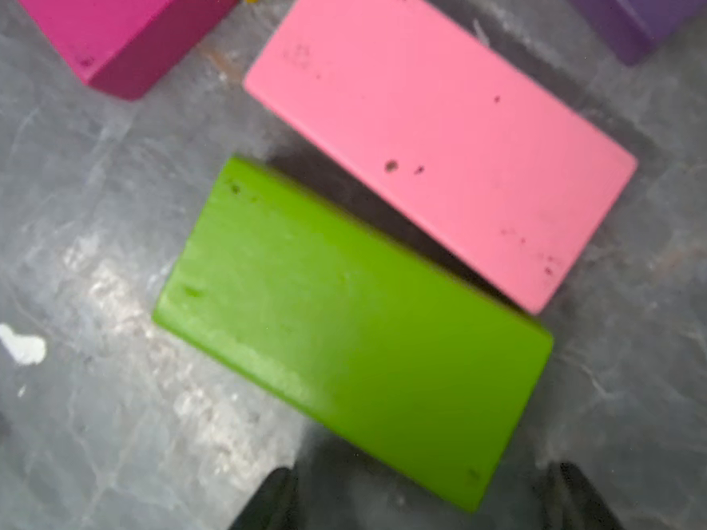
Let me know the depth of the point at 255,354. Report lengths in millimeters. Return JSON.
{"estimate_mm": 93}
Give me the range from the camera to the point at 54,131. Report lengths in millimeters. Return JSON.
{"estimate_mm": 112}
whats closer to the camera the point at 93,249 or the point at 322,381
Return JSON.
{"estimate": "point at 322,381"}
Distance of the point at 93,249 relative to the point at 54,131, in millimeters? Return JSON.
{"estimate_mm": 23}
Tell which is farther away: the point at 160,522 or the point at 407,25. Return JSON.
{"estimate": "point at 160,522"}
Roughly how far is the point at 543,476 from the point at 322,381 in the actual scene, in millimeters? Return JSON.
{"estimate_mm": 44}
